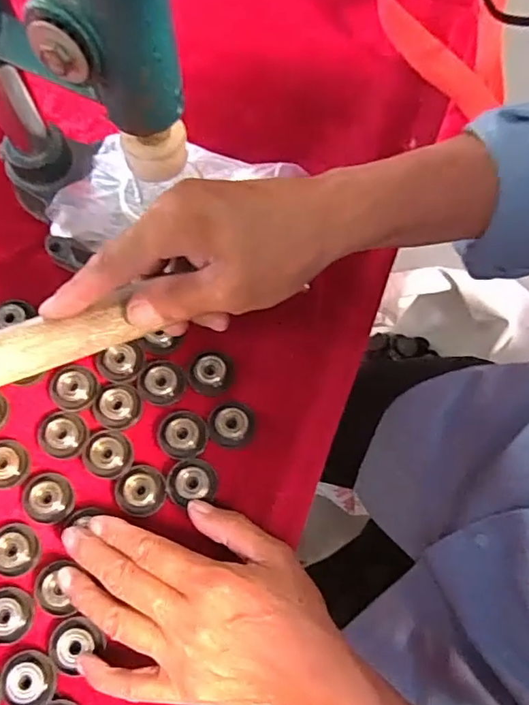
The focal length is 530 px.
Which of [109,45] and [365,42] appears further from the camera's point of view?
[365,42]

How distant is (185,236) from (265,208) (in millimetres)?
40

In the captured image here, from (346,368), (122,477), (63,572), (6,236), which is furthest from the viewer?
(6,236)

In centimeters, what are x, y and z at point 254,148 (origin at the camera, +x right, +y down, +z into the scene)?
(-1.1, -16.3, 46.9)

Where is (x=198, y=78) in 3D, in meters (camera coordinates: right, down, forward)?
(-0.057, -0.217, 0.466)

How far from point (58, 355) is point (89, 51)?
0.145m

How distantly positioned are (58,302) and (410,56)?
14.58 inches

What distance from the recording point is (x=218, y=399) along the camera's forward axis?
0.367 meters

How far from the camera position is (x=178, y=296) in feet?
0.927

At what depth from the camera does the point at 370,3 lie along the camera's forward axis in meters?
0.536

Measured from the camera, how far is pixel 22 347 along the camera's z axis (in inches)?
11.07

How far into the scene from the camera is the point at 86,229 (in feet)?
1.199

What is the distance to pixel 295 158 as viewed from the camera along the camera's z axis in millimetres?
472

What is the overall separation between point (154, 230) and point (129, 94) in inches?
3.07

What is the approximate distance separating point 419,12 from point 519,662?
555 millimetres

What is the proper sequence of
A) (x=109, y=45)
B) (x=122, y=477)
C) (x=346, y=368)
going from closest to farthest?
1. (x=109, y=45)
2. (x=122, y=477)
3. (x=346, y=368)

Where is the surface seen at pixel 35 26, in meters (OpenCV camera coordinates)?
(-0.105, -0.143, 0.256)

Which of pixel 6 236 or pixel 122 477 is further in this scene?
pixel 6 236

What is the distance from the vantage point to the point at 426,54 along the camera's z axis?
1.573 feet

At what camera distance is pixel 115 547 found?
294mm

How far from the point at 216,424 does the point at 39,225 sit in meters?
0.210

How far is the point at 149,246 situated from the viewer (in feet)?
0.870
